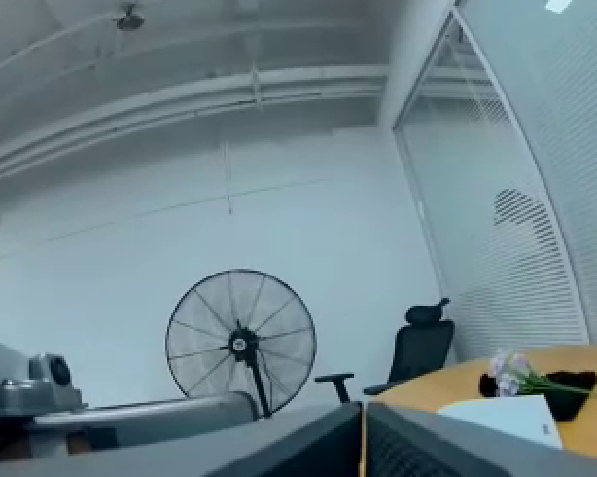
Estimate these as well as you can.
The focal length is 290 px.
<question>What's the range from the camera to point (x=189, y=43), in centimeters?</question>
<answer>Depth: 229.0 centimeters.</answer>
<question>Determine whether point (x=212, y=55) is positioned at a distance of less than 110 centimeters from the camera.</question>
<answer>No.</answer>
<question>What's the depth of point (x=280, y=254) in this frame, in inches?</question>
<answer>85.2 inches from the camera.</answer>
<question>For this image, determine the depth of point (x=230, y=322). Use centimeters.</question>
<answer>Looks like 154.7 centimeters.</answer>
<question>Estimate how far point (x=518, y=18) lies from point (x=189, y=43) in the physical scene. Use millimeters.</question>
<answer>Estimated: 2441 millimeters.</answer>
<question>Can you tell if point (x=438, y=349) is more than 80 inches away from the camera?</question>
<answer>No.</answer>
